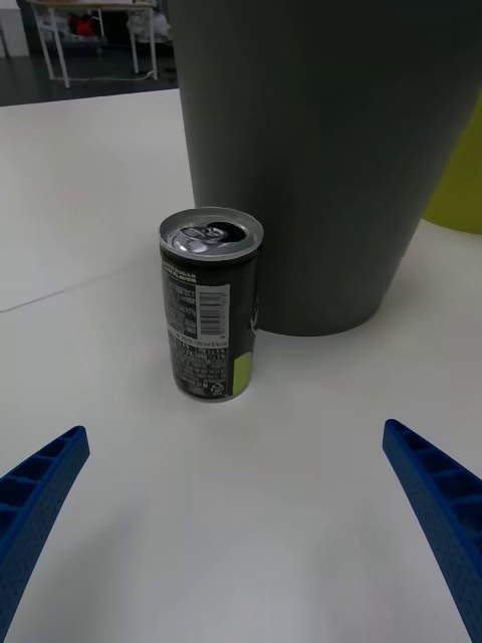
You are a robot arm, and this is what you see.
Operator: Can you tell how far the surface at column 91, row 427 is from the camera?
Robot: The surface at column 91, row 427 sits about 22.7 cm away.
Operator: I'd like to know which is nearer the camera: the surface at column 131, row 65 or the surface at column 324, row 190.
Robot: That would be the surface at column 324, row 190.
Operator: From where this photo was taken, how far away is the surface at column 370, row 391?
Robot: I'd say 25.4 cm.
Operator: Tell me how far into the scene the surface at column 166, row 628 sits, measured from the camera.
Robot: Roughly 15.8 cm from the viewpoint.
